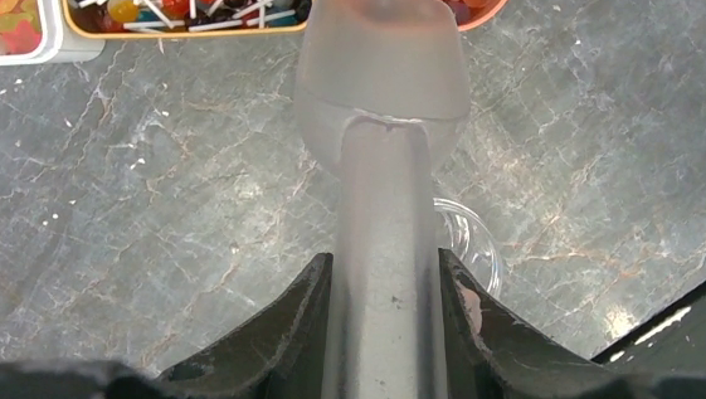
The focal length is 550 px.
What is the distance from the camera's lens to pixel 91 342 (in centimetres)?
35.0

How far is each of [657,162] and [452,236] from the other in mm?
142

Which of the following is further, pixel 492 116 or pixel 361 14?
pixel 492 116

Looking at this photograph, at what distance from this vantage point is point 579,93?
32.3 cm

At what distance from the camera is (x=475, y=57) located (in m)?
0.32

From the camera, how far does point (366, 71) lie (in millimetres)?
171

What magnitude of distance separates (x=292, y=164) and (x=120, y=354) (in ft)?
0.54

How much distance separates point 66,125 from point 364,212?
0.819 ft

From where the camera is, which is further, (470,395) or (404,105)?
(404,105)

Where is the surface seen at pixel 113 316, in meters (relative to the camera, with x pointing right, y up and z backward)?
(-0.147, -0.072, -0.347)

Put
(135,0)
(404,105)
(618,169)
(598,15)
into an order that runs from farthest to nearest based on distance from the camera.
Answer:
(618,169)
(598,15)
(135,0)
(404,105)

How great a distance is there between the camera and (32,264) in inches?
13.21

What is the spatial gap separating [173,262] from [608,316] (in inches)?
11.41

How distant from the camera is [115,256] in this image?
1.103ft

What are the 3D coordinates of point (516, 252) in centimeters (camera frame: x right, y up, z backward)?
(10.7, -3.4, -34.8)

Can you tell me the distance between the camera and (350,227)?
0.13 metres

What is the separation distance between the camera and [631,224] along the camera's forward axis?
34.7 centimetres

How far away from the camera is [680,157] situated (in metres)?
0.34

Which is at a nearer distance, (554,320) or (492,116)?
(492,116)

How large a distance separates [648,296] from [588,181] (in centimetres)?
9.8

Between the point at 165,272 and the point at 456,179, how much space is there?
187mm

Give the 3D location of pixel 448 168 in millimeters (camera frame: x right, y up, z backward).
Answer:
(59, 19, -332)

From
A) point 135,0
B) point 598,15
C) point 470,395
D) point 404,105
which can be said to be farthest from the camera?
point 598,15
